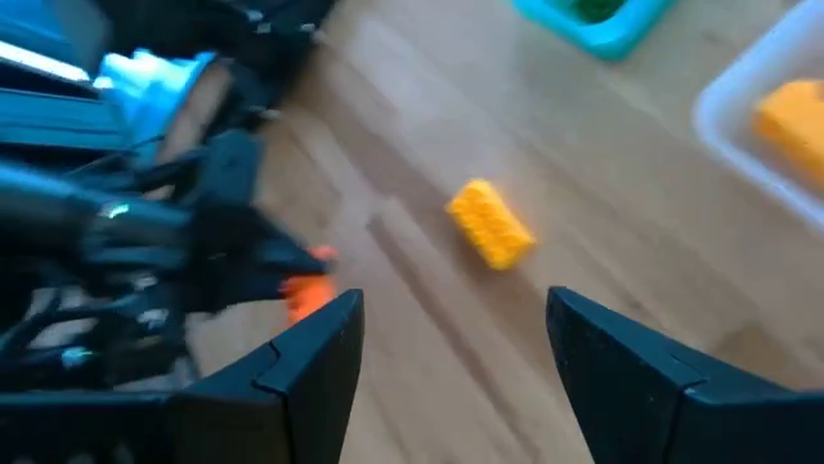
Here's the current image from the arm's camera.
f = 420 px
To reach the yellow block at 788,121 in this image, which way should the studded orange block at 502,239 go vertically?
Up.
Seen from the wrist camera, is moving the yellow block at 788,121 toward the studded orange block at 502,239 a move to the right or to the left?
Left.
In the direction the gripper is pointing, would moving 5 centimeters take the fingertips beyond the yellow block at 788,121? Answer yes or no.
No.
